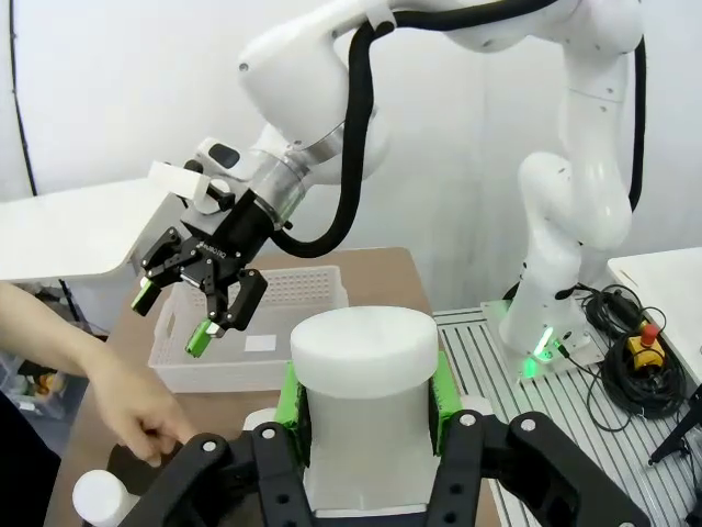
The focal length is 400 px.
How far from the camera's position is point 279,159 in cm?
41.0

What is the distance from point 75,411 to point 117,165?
1.026 m

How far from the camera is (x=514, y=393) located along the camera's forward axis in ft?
2.359

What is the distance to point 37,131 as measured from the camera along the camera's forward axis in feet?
3.857

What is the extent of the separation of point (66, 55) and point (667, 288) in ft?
7.031

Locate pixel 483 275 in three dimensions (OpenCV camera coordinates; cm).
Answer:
(63.1, 3.1, 181.7)

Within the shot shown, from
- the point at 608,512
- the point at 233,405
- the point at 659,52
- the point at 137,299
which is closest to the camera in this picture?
the point at 608,512

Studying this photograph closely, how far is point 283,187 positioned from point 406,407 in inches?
13.02

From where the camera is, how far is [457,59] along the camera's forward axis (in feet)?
4.288

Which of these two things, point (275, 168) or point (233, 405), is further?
point (233, 405)

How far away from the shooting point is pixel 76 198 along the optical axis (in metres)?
1.129

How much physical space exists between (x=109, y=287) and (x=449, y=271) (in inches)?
62.95

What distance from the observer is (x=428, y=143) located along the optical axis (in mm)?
1482

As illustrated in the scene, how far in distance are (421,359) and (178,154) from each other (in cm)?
142.7

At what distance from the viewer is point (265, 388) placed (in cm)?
55.1

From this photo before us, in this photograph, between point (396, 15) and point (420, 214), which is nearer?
point (396, 15)

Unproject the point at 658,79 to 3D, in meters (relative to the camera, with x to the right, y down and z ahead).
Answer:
(1.263, -0.774, 1.138)

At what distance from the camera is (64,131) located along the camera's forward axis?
47.01 inches

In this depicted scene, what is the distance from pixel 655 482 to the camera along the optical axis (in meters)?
0.501

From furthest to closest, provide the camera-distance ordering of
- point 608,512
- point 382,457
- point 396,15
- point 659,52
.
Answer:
1. point 659,52
2. point 396,15
3. point 382,457
4. point 608,512

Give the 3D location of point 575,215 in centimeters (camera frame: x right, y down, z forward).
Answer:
(37.5, -8.8, 58.6)

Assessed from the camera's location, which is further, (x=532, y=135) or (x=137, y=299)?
(x=532, y=135)

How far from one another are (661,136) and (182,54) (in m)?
1.937
